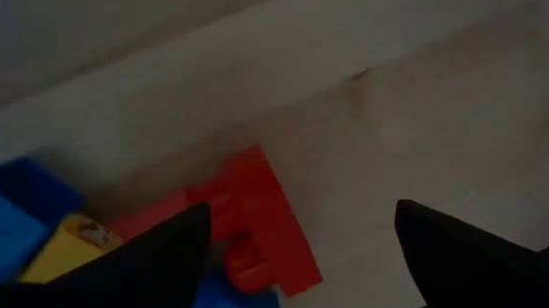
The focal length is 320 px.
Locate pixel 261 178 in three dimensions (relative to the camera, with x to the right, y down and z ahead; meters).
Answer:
(-0.006, 0.010, 0.135)

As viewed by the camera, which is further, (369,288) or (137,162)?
(369,288)

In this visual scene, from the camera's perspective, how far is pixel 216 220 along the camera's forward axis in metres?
0.136

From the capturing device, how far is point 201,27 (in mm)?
141

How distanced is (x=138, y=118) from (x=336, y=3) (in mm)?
106

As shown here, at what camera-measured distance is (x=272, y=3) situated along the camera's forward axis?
0.470ft

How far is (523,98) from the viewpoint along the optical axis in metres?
0.176

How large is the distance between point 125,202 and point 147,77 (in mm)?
61

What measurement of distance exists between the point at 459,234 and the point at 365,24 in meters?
0.113

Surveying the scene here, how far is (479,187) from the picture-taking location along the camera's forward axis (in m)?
0.185

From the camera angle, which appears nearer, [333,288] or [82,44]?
[82,44]

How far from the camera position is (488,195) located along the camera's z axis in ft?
0.614

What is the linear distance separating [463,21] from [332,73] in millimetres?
74

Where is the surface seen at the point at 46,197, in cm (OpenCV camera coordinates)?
(-9.7, 1.9, 13.3)

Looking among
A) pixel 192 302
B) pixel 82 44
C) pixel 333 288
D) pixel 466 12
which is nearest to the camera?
pixel 192 302

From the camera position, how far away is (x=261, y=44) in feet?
0.481

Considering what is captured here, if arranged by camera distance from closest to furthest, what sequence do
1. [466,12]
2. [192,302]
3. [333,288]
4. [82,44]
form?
[192,302], [82,44], [466,12], [333,288]

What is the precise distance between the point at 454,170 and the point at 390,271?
71 millimetres

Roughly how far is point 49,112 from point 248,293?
12.4cm

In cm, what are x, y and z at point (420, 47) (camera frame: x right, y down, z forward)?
(7.4, -5.4, 15.9)

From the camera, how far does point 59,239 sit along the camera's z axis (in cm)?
11.9

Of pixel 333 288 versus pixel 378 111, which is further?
pixel 333 288

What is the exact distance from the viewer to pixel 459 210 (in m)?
0.186
